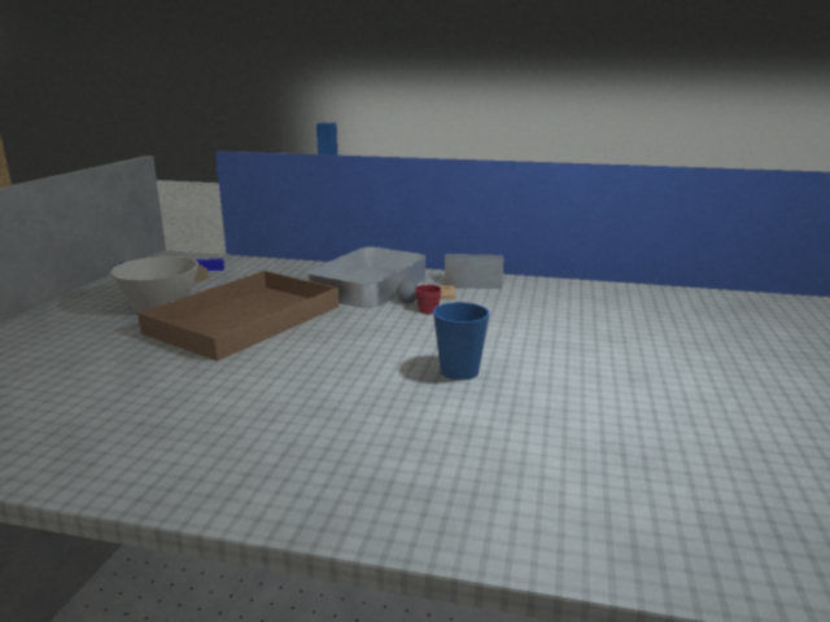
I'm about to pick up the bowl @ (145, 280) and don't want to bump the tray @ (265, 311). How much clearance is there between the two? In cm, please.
2.1
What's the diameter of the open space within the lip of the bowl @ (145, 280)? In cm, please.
15.1
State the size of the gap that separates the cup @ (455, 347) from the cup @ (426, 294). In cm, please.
20.3
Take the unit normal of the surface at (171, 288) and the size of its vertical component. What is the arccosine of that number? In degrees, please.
69
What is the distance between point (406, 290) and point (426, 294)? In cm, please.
6.4
